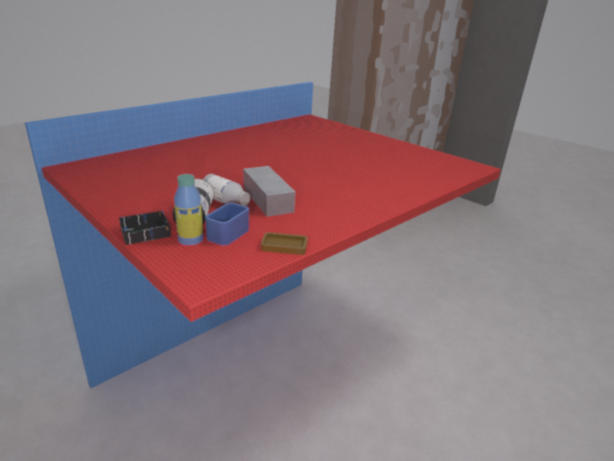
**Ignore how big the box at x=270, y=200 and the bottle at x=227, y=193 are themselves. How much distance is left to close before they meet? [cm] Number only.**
2.0

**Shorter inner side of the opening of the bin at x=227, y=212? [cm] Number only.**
4.3

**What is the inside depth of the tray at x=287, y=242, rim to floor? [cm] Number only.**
0.8

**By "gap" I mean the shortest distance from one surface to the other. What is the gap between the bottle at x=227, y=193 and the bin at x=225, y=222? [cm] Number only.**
5.2

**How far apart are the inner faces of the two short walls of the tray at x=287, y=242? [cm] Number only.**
7.4

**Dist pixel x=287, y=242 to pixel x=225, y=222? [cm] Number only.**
12.4

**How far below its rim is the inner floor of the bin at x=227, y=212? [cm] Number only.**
4.2

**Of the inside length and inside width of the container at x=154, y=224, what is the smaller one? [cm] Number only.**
6.9

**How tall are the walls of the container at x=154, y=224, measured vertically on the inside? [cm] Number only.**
2.3

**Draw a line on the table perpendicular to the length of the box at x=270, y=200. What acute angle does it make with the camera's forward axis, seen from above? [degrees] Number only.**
66

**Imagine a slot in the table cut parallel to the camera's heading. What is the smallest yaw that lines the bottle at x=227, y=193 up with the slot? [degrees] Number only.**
54

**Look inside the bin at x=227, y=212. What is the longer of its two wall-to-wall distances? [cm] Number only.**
7.6

